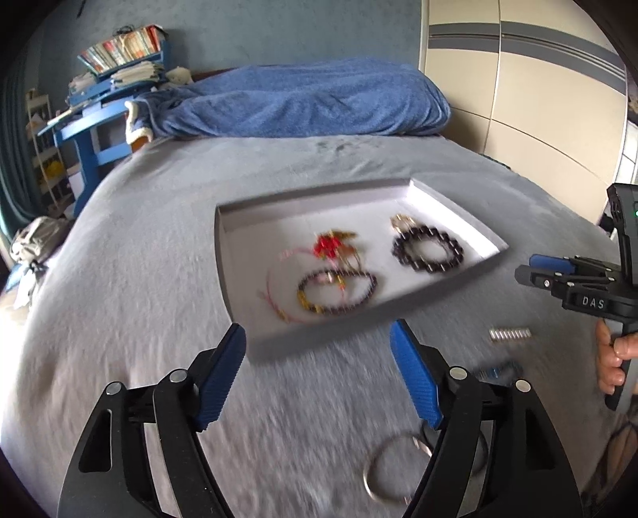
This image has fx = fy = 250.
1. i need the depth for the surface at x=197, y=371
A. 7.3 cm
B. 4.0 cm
A
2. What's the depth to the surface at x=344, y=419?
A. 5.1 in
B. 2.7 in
A
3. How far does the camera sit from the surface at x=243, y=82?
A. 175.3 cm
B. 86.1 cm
B
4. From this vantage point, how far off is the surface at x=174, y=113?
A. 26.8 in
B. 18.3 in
A
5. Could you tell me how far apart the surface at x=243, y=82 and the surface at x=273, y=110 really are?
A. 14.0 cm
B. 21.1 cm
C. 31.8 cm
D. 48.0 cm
C
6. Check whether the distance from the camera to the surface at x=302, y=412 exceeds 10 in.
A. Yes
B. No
B
